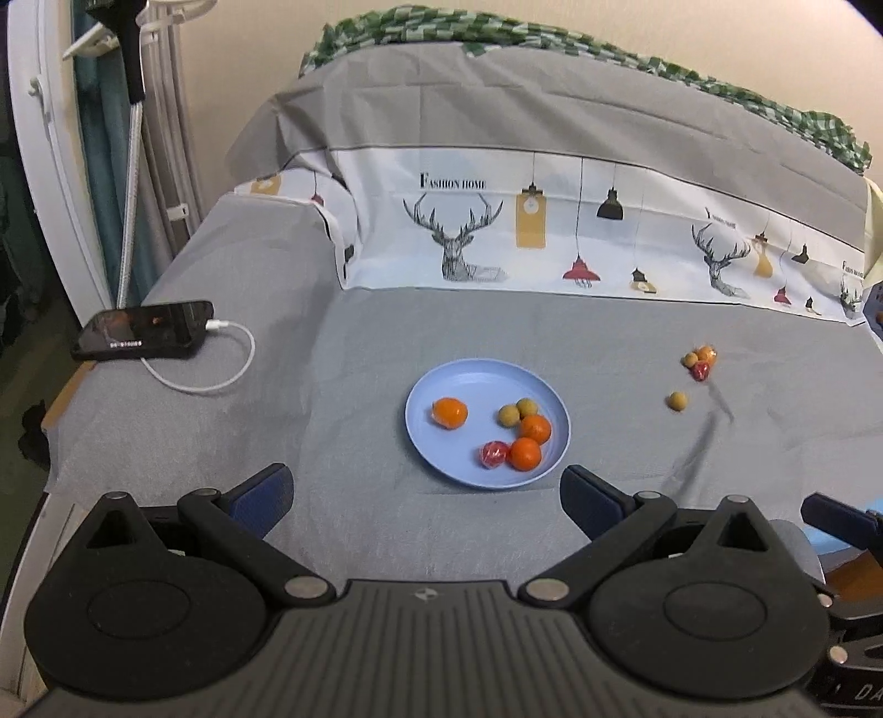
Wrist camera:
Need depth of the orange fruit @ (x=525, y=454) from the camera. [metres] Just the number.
0.441
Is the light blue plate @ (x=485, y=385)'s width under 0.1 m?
no
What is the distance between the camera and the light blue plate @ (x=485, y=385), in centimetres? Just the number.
53.9
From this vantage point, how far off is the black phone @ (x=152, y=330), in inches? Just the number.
13.2
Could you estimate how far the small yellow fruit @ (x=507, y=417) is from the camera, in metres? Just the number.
0.491
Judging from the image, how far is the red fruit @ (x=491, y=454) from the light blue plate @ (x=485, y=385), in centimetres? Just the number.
12.3
